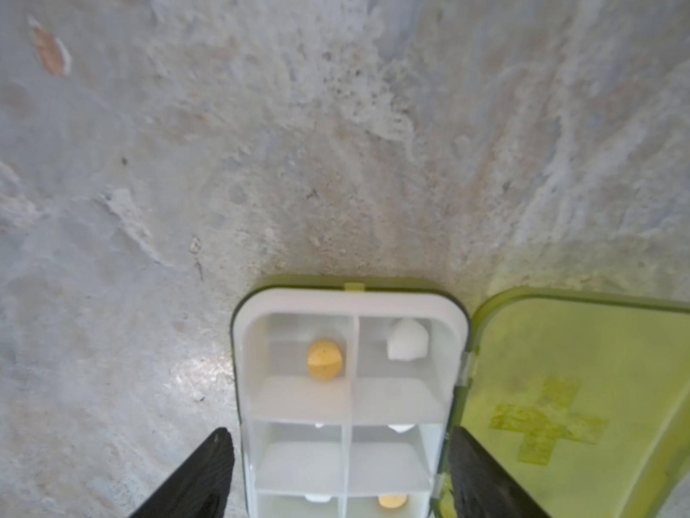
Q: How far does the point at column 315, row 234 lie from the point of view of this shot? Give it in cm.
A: 8.9
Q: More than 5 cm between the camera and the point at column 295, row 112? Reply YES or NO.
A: YES
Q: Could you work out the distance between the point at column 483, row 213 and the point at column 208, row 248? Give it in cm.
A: 8.4
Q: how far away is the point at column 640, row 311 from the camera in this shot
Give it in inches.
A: 4.0
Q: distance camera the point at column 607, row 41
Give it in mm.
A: 79
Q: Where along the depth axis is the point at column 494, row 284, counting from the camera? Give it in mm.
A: 96
